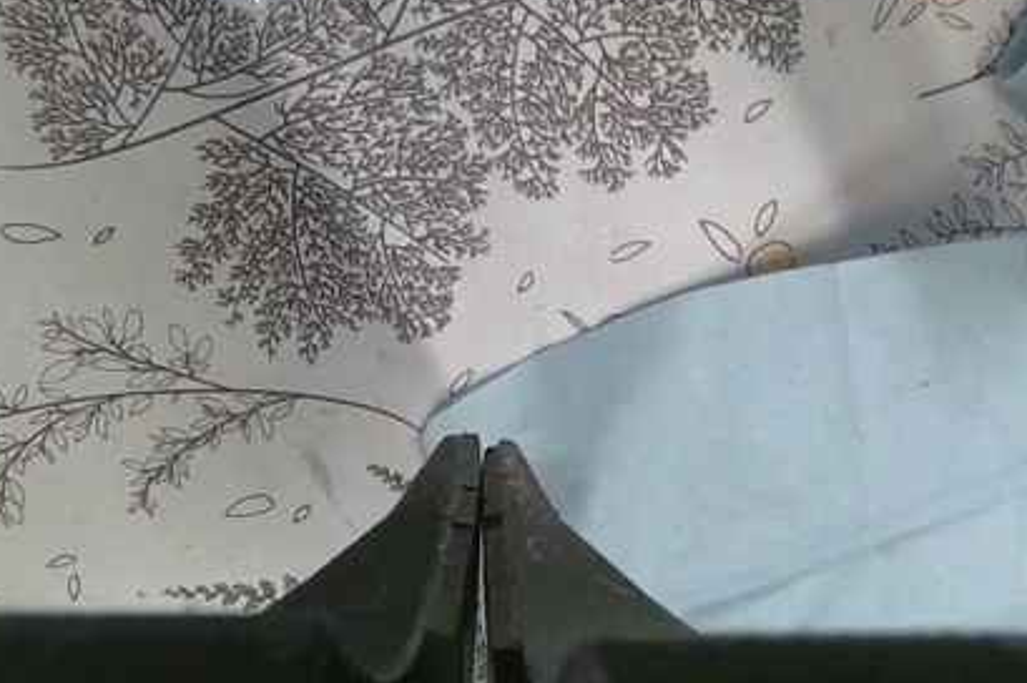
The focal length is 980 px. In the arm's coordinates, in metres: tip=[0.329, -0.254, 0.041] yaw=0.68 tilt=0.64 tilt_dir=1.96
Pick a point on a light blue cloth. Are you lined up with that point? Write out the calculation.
Light blue cloth: at (834, 448)
Spot straight below the gripper: (447, 399)
Gap right in the image ≈ 0.077 m
Gap up in the image ≈ -0.013 m
Image right, in the arm's axes = (cos(yaw), sin(yaw)) = (cos(0.68), sin(0.68)) = (0.778, 0.629)
Image up, in the arm's axes = (-sin(yaw), cos(yaw)) = (-0.629, 0.778)
Move = gap right × image right + gap up × image up = 0.077 × (0.778, 0.629) + (-0.013) × (-0.629, 0.778) = (0.068, 0.038) m
Goal = tip + move = (0.329, -0.254) + (0.068, 0.038) = (0.397, -0.216) m
Length of the move = √(0.068² + 0.038²) = 0.078 m
Lined up (within 0.02 m)? 0.078 ≥ 0.02, so no
